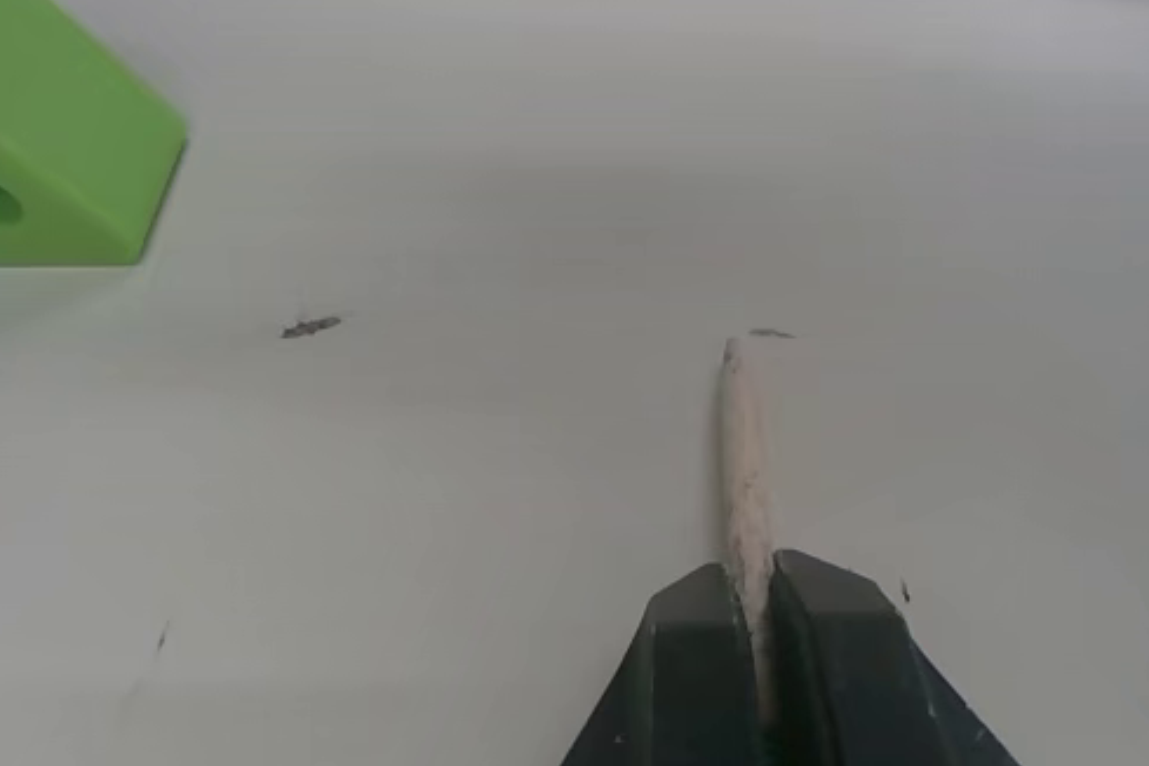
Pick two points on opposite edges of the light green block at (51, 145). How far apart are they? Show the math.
Physical size ≈ 3.4 cm
Opposite edges: (51, 1), (51, 264)
Size in pixels = 264 - 1 = 263 px
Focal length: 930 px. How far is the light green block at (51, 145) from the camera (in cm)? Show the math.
Depth = focal length × physical size / size in pixels = 930 × 3.4 / 263 = 12.0 cm
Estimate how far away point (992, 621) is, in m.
0.10
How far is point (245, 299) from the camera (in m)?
0.12
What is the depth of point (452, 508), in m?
0.10
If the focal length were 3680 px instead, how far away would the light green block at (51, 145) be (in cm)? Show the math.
Depth = focal length × physical size / size in pixels = 3680 × 3.4 / 263 = 47.6 cm
